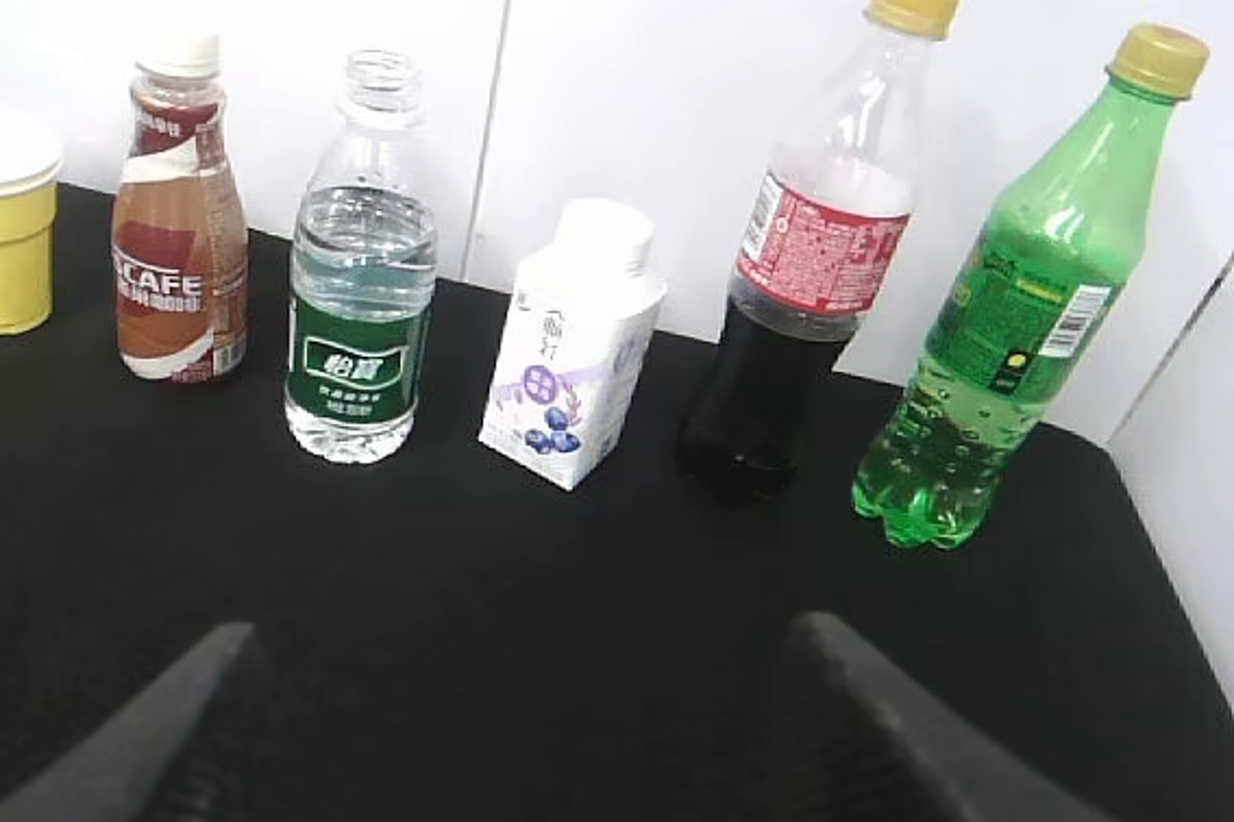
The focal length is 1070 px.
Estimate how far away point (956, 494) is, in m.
0.49
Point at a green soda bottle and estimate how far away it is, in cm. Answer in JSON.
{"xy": [997, 305], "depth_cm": 43.5}
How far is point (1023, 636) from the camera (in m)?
0.48
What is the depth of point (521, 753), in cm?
37.2
